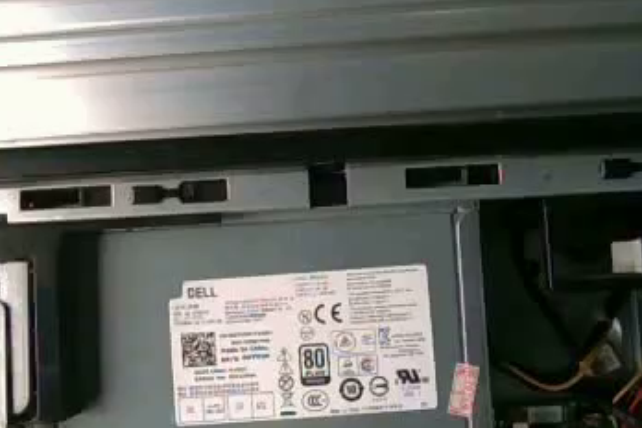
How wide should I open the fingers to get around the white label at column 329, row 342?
About 4.2 centimeters across.

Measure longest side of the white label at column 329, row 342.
Around 7.7 centimeters long.

